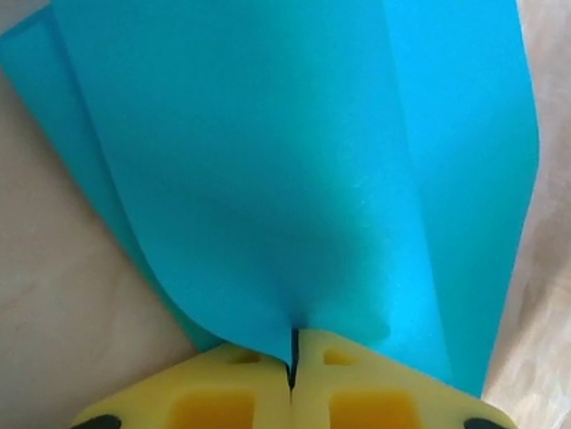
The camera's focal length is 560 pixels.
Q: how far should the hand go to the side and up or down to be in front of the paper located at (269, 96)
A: left: 0.3 centimetres; up: 4.7 centimetres
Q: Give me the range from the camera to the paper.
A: 7.2 centimetres
